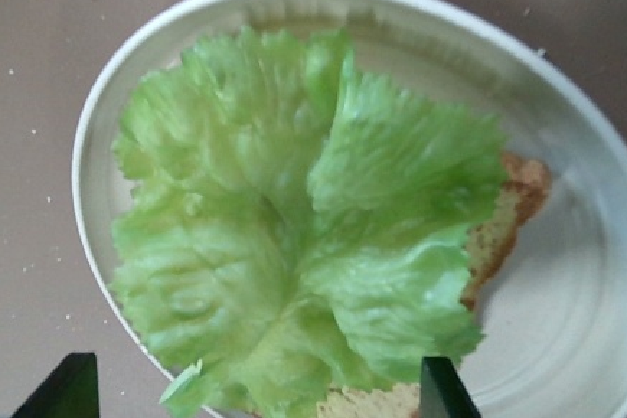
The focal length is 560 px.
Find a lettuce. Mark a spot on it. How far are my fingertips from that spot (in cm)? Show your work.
Where the fingertips would meet: at (265, 369), depth ~ 16.4 cm
Lettuce: at (309, 196), depth ~ 13.8 cm
Forward = object depth - fingertip depth = 13.8 - 16.4 = -2.6 cm
Right of the fingertips ~ 1.3 cm
Down from the fingertips ~ -5.2 cm
Straight-line distance = sqrt(forward**2 + right**2 + down**2) = sqrt((-2.6)**2 + 1.3**2 + (-5.2)**2) = 6.0 cm
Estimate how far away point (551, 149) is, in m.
0.154
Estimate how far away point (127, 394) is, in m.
0.313
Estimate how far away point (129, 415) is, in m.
0.323
